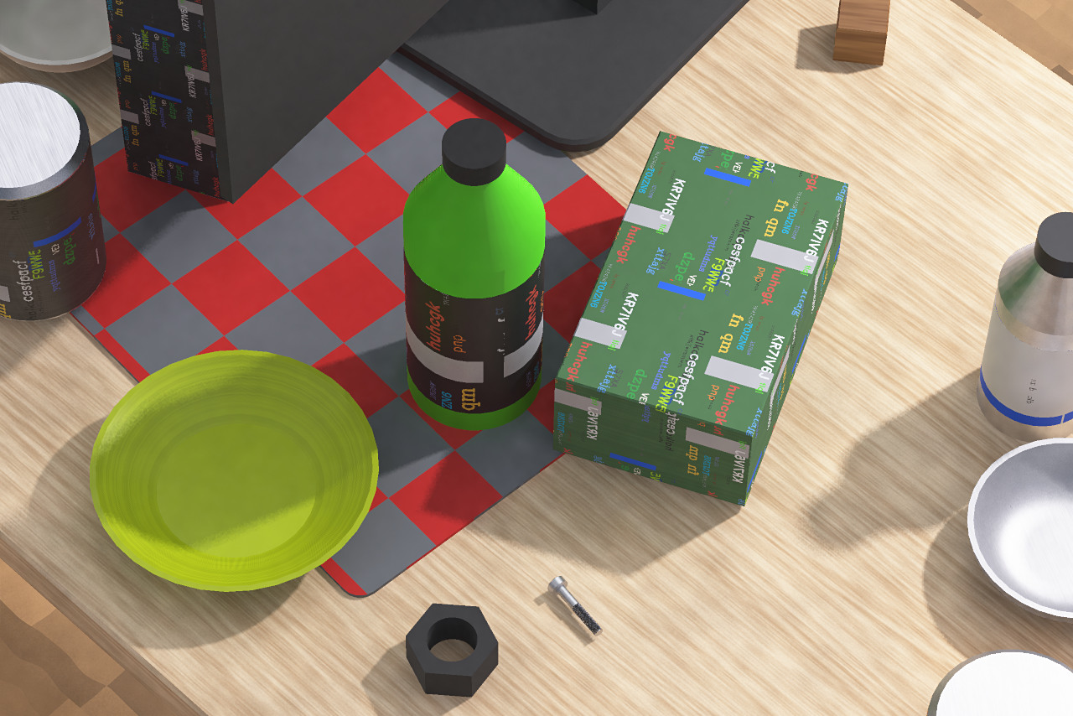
| measured depth of the plate seen at (234, 470) | 5.8 ft |
| Euclidean the box seen at (699, 318)–the nut seen at (448, 628) | 0.6 ft |
| the nut seen at (448, 628) camera distance | 5.7 ft |
| direct distance the bolt seen at (573, 604)–pixel (982, 186) | 1.1 ft |
| depth at pixel (562, 365) | 5.7 ft |
| the bolt seen at (573, 604) distance from viewpoint | 5.7 ft |
| depth of the box seen at (699, 318) | 5.8 ft |
